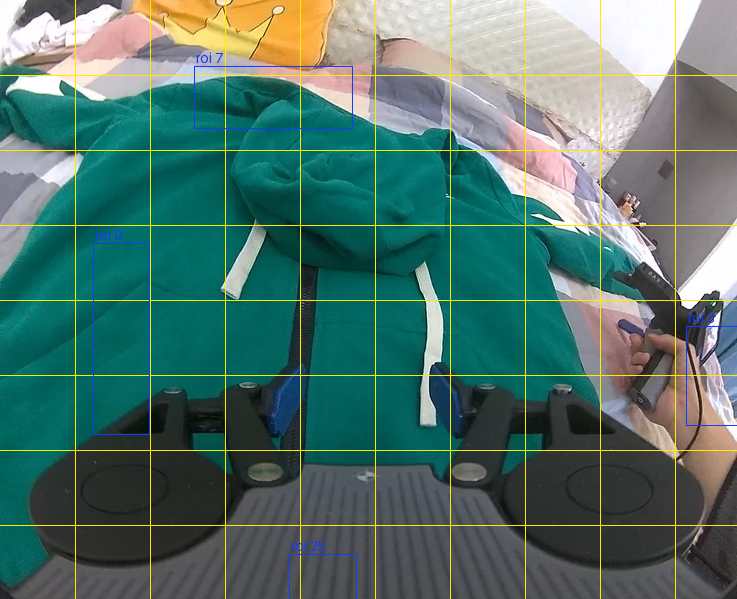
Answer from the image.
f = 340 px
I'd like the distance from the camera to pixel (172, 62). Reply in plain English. About 0.538 m from the camera.
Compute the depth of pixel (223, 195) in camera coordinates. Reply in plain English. It's about 0.313 m away.
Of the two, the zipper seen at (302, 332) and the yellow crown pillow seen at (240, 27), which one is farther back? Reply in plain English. That would be the yellow crown pillow.
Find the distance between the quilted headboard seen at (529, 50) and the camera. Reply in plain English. 0.853 m, roughly.
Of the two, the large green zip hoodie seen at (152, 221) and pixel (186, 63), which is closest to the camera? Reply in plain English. The large green zip hoodie seen at (152, 221) is the nearer one.
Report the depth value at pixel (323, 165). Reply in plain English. Maybe 0.319 m.
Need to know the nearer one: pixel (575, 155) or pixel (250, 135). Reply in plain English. Pixel (250, 135), I think.
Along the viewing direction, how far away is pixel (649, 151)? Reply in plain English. 1.006 m, roughly.
